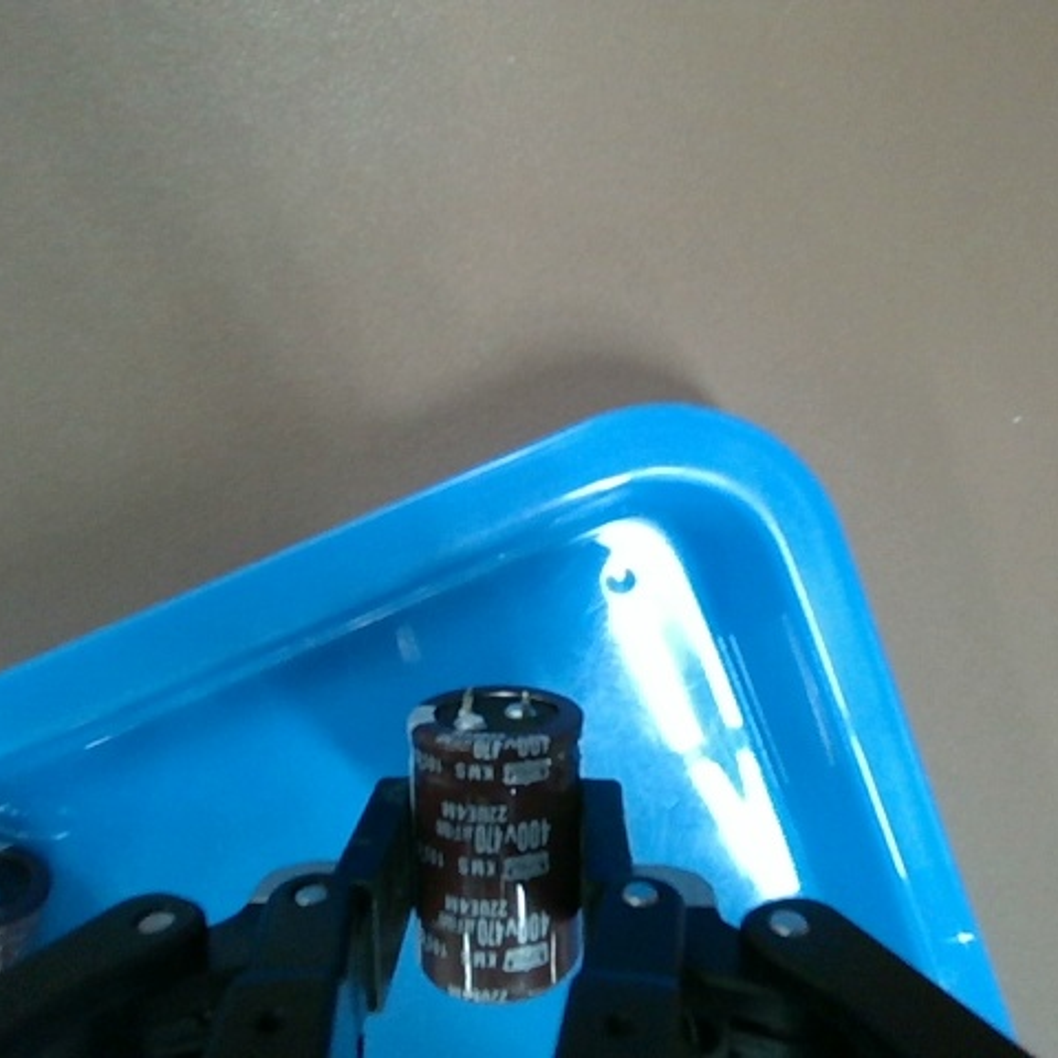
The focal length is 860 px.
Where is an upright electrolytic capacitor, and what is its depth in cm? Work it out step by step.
Location: (497, 812)
Edges: (495, 688), (495, 1001)
Apparent size = 1001 - 688 = 313 px
Actual size: about 5.1 cm
Depth = focal length * actual size / apparent size = 860 * 5.1 / 313 = 14.0 cm
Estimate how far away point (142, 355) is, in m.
0.17
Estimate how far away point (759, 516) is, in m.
0.15
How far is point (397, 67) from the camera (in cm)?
16.1
